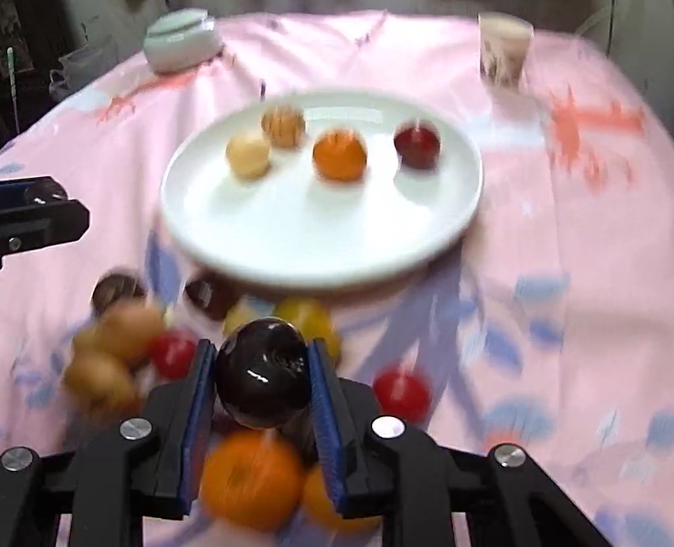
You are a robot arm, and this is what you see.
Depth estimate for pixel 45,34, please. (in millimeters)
1158
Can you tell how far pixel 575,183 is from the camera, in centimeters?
31.1
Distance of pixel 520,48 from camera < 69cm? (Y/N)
Y
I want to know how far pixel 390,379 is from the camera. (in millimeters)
195
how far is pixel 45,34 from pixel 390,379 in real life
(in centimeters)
187.0
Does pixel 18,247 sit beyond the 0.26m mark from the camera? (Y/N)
N
